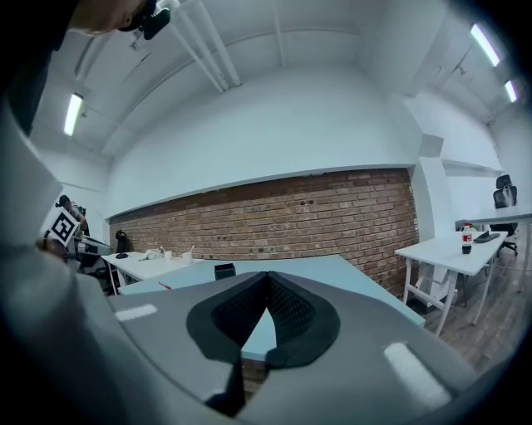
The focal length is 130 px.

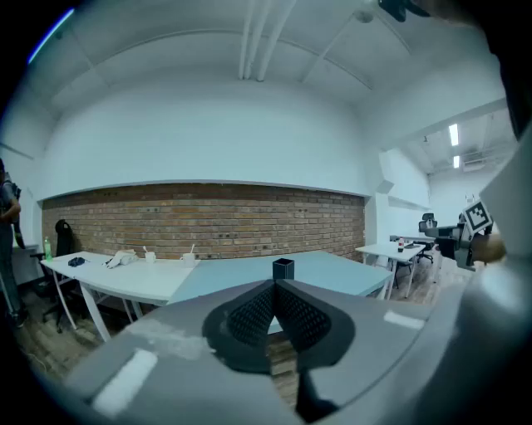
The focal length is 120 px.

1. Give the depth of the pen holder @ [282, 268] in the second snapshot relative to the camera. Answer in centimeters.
Approximately 56.3 centimeters
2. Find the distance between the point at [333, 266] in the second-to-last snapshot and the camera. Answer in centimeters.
Approximately 63.5 centimeters
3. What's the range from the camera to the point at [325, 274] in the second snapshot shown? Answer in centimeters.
Approximately 65.6 centimeters
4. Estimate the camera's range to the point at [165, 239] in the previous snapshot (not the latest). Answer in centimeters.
Approximately 122.2 centimeters
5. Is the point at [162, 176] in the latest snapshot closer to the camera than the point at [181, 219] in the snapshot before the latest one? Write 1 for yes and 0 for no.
1
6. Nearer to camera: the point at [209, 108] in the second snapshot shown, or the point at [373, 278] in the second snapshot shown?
The point at [373, 278] in the second snapshot shown
